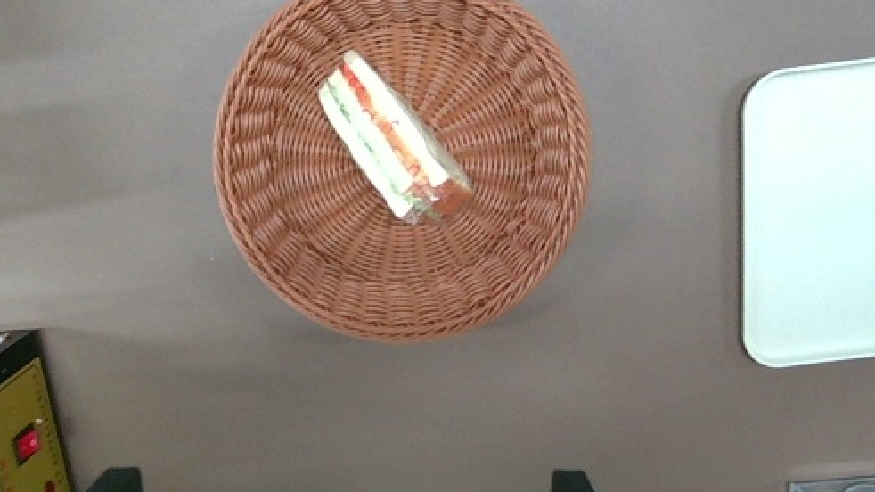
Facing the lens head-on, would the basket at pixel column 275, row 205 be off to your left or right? Right.
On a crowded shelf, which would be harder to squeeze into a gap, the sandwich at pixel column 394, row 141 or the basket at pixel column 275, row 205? The basket.
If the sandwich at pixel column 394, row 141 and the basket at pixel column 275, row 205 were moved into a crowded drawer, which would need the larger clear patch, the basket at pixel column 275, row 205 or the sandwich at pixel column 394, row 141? The basket.
